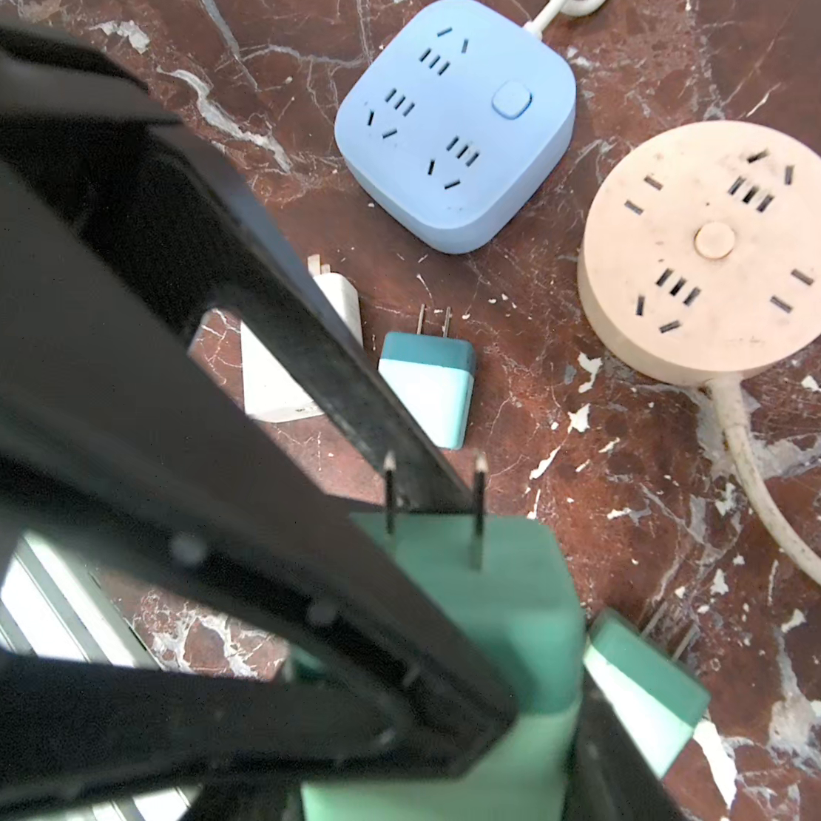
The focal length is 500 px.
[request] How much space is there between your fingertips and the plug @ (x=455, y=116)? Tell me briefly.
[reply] 21.8 cm, roughly.
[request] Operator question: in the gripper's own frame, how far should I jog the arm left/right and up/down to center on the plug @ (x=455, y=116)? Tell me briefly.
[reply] Move the gripper 1.7 cm right and 8.6 cm up.
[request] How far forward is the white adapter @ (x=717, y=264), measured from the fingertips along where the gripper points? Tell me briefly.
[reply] 13.5 cm.
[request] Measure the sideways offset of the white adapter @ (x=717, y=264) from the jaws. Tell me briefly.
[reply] Looks like 11.9 cm right.
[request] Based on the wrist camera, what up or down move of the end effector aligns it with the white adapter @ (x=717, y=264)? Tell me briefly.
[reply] 3.7 cm up in the tool frame.
